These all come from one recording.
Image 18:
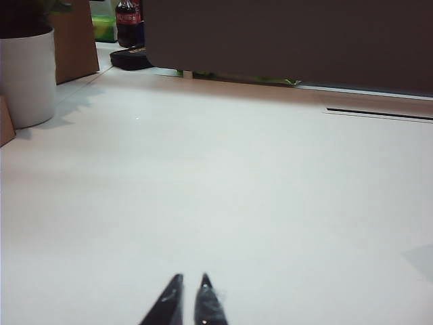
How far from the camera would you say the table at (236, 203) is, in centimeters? The table at (236, 203) appears at a camera distance of 35.9 cm.
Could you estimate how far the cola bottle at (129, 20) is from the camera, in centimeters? The camera is separated from the cola bottle at (129, 20) by 91.1 cm.
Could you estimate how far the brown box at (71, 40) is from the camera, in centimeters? Measured from the camera, the brown box at (71, 40) is 64.3 cm away.
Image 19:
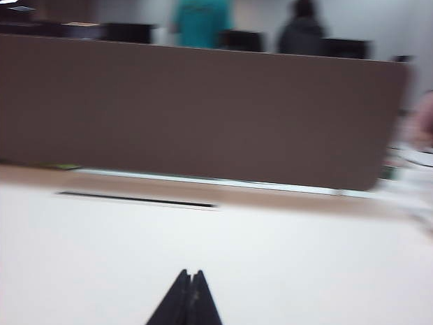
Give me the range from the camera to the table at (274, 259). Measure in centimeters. In camera coordinates, the table at (274, 259) has a depth of 54.5 cm.
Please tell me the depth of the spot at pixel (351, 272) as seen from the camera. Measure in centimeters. The range from the camera to the spot at pixel (351, 272) is 52.0 cm.
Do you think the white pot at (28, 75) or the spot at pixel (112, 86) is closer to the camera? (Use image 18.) The white pot at (28, 75) and the spot at pixel (112, 86) differ in depth, and the closer of them is the white pot at (28, 75).
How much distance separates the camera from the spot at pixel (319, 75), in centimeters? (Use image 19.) The spot at pixel (319, 75) has a depth from the camera of 69.1 cm.
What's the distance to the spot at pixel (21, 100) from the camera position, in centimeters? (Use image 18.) Measured from the camera, the spot at pixel (21, 100) is 45.5 cm away.
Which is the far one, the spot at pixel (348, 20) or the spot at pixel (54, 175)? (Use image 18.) Depth comparison of the spot at pixel (348, 20) and the spot at pixel (54, 175): the farther is the spot at pixel (348, 20).
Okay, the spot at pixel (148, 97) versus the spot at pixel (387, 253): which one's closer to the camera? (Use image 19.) Between the spot at pixel (387, 253) and the spot at pixel (148, 97), the nearer to the camera turns out to be the spot at pixel (387, 253).
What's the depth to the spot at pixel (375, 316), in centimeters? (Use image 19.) The z-distance from the camera to the spot at pixel (375, 316) is 43.2 cm.
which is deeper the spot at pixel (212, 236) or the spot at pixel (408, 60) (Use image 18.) Between the spot at pixel (408, 60) and the spot at pixel (212, 236), the one that lies farther from the camera is the spot at pixel (408, 60).
